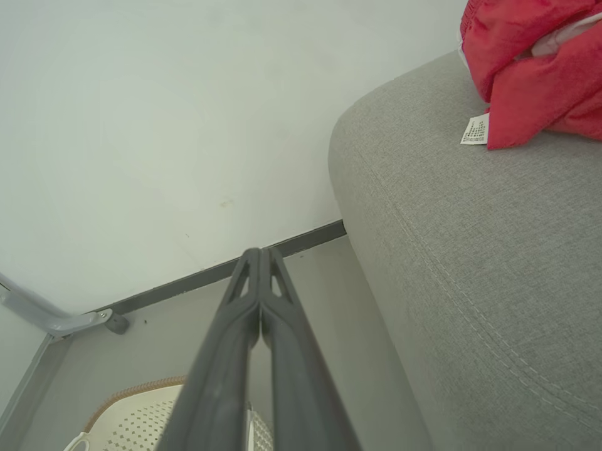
- what's the real distance the spot at 439,252 to the spot at 179,297
A rough figure will do.
- Approximately 78 centimeters.
- Given the spot at 508,210 and the spot at 179,297, return the one farther from the camera.
- The spot at 179,297.
- dist the spot at 396,431 to the spot at 348,301? A rough figure will do.
- Approximately 26 centimeters.
- camera-to-spot at 348,301 minus camera-to-spot at 439,252? A rough figure will do.
- Approximately 40 centimeters.
- Along the viewing direction, how far away is the spot at 396,431? A rough figure will do.
- Approximately 44 centimeters.
- Work out how far the spot at 488,259 is from the camera's viewpoint. A rough figure will do.
- Approximately 22 centimeters.
